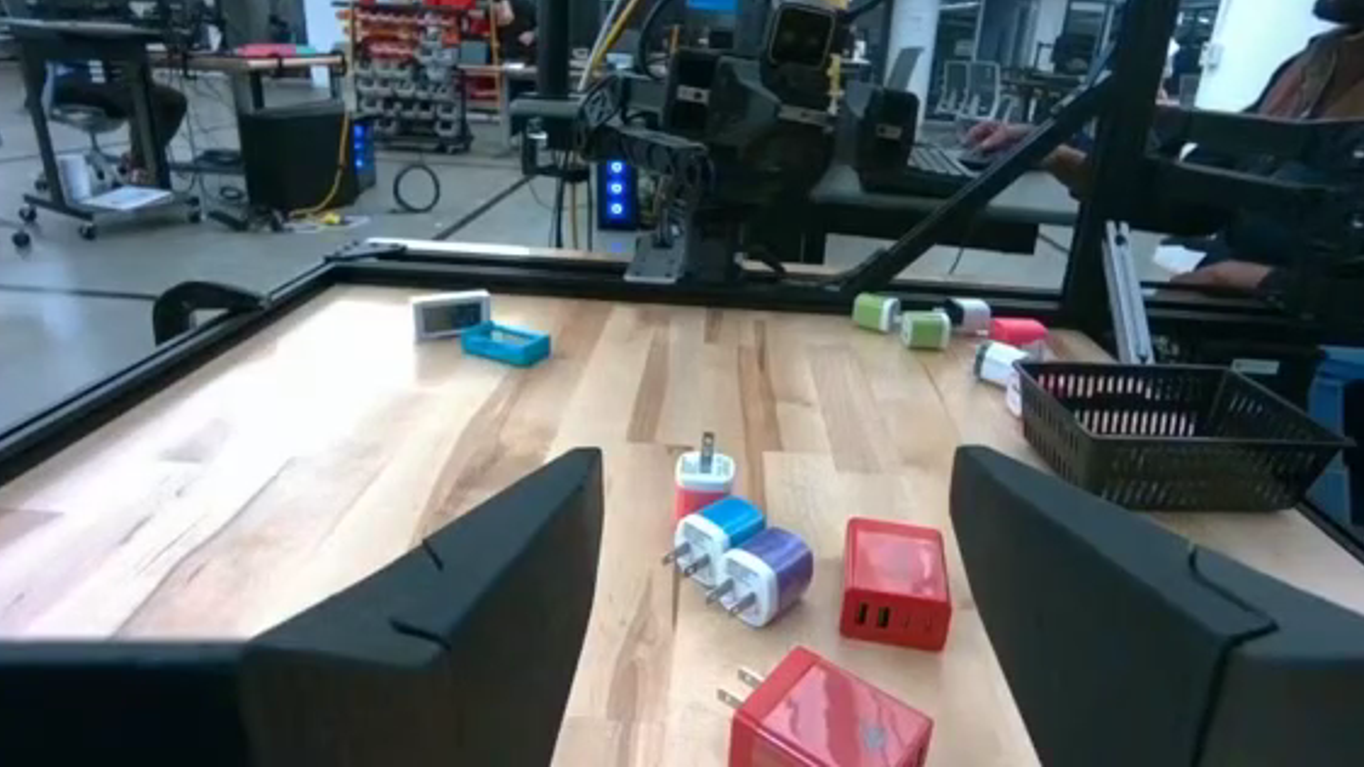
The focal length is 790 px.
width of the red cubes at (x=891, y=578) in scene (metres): 0.045
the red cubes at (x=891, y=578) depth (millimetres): 335
